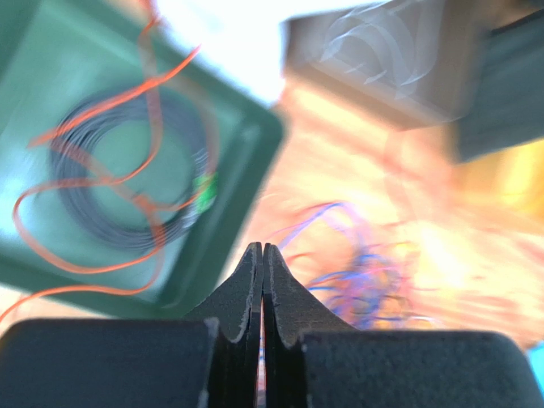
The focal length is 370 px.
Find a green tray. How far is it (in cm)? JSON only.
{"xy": [47, 51], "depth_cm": 26.3}
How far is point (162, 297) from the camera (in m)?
0.312
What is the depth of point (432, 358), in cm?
3.1
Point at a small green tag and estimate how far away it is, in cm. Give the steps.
Pixel: (208, 179)
Edges: (205, 174), (205, 211)
Size in the image = 211 − 174 = 37 px
Physical size ≈ 3.2 cm
Depth = focal length × physical size / size in the image = 370 × 3.2 / 37 = 32.0 cm
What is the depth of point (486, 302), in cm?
51.9
